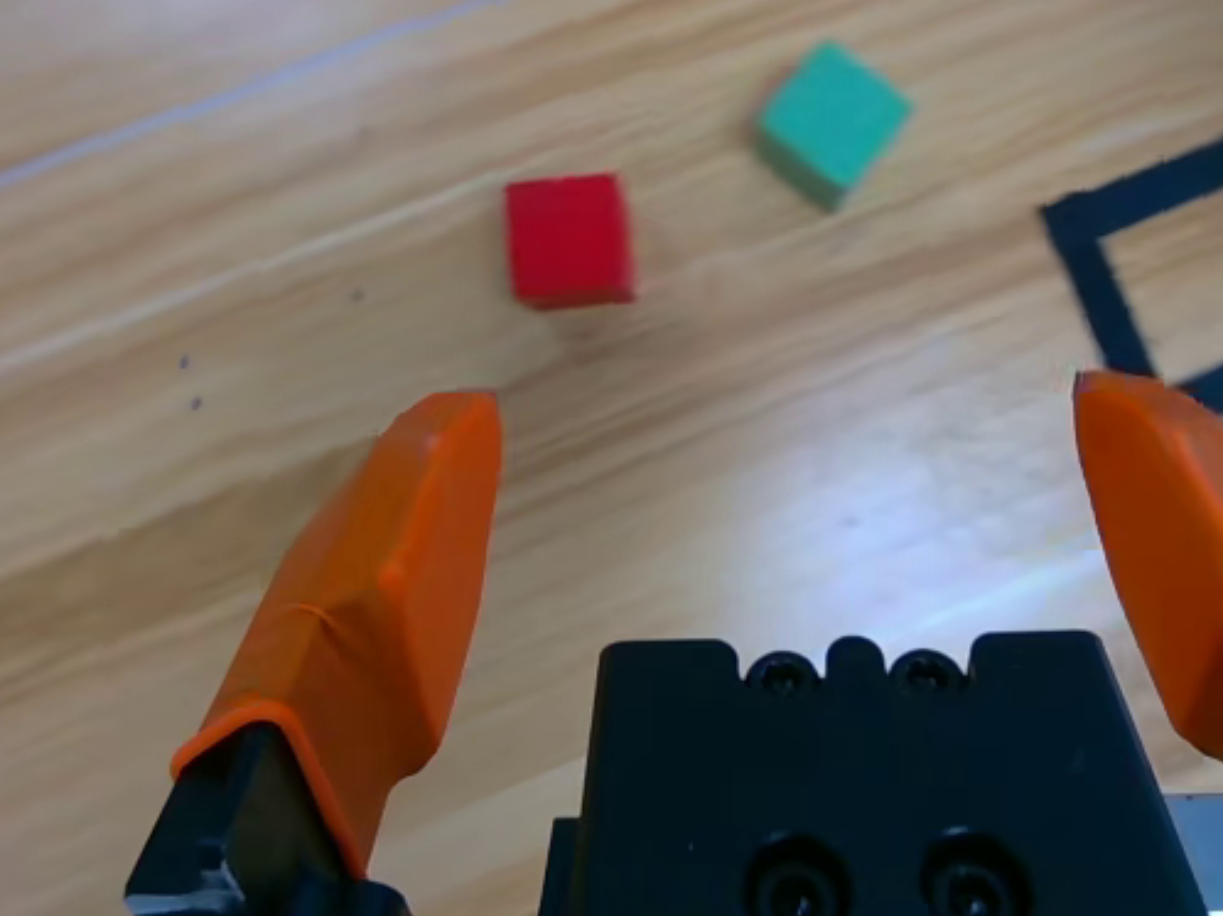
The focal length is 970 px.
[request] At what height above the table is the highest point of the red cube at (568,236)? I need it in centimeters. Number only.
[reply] 4.2
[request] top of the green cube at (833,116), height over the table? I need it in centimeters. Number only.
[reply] 4.0
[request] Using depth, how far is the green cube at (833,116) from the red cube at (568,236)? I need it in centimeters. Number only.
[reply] 10.1
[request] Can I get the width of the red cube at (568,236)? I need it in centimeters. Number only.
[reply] 4.1
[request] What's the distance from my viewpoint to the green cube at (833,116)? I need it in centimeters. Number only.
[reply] 33.6
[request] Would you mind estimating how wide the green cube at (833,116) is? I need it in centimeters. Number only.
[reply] 4.1
